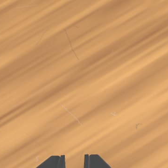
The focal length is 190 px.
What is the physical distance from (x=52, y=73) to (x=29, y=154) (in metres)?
0.049

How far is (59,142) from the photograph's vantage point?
0.112m

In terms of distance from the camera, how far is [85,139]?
0.110 metres

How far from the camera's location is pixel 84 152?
0.357ft

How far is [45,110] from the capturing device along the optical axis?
11.8 centimetres

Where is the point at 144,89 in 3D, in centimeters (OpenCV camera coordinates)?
(3.6, 0.3, 11.1)

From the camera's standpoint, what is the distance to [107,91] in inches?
4.52

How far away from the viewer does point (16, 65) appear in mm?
128

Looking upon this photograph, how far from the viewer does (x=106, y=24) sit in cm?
12.5

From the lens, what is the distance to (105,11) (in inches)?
5.00

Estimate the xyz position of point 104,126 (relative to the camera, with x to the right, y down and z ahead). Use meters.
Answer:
(0.012, 0.024, 0.110)

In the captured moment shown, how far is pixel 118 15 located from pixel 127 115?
0.065 metres

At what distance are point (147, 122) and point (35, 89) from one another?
7.0 cm

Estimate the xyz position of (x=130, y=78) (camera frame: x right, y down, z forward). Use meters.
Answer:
(0.028, -0.003, 0.114)

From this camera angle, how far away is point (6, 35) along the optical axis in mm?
134
